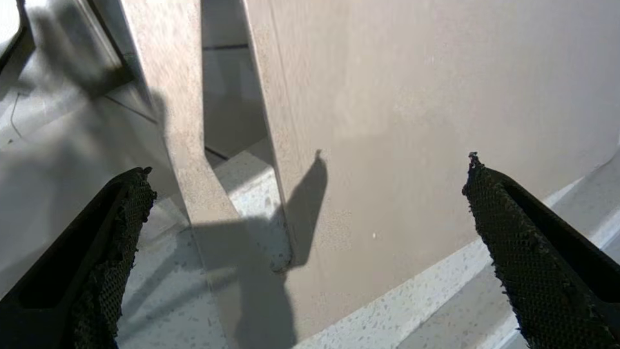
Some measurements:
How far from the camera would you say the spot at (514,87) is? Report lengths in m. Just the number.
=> 0.280
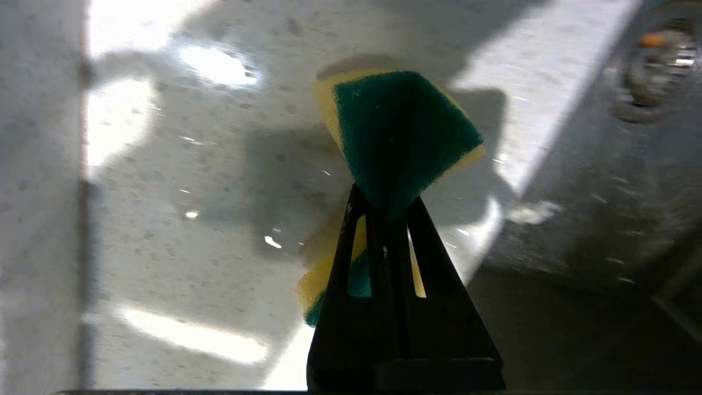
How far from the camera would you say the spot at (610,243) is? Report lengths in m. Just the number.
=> 0.462
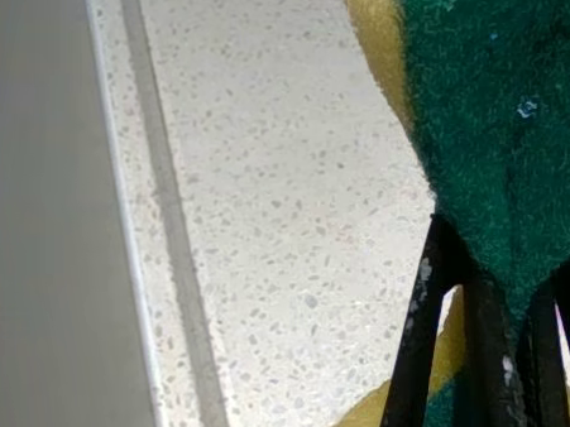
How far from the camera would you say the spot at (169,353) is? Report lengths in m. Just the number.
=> 0.306
